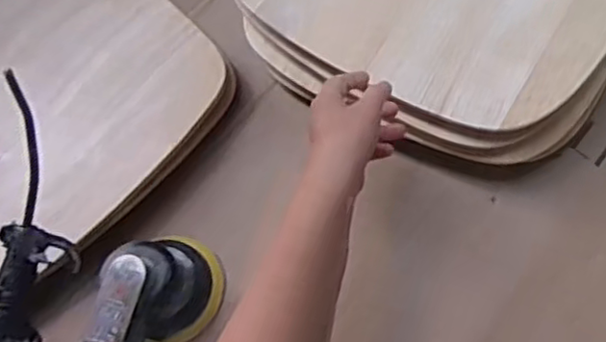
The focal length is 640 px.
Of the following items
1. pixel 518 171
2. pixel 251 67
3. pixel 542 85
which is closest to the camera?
pixel 542 85

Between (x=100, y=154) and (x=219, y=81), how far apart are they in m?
0.147

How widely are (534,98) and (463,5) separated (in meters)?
0.132

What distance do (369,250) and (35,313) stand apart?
34.4cm

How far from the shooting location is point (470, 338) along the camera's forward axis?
67.1cm

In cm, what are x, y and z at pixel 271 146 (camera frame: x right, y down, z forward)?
(-3.2, -3.0, 83.8)

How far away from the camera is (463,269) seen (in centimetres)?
69.2

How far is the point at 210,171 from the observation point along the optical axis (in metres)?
0.816

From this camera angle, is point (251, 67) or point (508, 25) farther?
point (251, 67)

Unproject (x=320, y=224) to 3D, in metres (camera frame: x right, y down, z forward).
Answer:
(0.017, 0.042, 0.514)

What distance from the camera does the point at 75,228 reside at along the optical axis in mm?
725

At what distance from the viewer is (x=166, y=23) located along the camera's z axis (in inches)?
31.38

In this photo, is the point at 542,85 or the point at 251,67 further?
the point at 251,67

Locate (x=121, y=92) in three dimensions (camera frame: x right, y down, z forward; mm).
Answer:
(-191, -87, 790)

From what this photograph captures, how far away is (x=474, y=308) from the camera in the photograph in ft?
2.227

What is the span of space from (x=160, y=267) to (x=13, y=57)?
0.346 metres

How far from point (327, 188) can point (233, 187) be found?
1.088 feet

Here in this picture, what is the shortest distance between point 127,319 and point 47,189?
0.596 feet

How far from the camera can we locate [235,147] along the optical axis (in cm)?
82.1

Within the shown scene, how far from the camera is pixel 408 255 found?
2.299 feet

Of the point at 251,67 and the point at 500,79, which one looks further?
the point at 251,67

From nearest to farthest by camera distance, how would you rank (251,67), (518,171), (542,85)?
(542,85) → (518,171) → (251,67)

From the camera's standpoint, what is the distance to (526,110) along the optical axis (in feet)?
2.013
